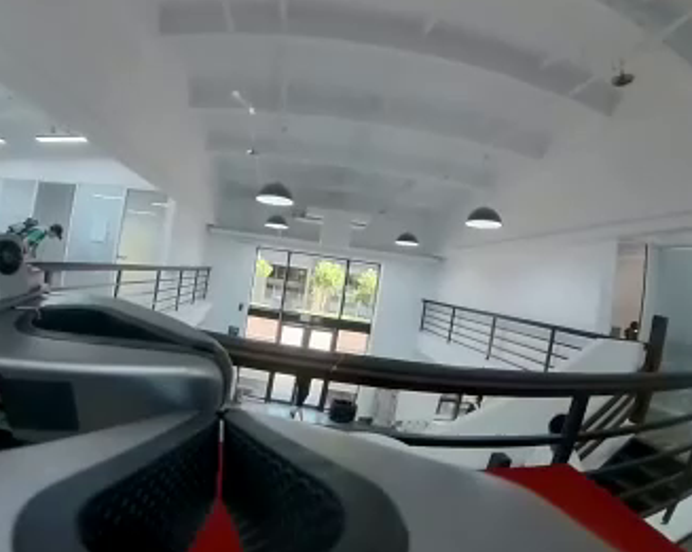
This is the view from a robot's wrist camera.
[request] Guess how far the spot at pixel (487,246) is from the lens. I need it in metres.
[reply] 6.742 metres from the camera.
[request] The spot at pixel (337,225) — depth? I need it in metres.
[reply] About 7.584 metres.
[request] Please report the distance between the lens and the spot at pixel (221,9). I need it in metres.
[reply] Close to 2.445 metres.
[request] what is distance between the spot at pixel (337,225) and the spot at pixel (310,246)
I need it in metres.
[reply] Straight line: 0.914 metres.
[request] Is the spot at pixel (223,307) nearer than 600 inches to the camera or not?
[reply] yes
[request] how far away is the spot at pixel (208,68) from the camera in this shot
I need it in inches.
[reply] About 134.4 inches from the camera.
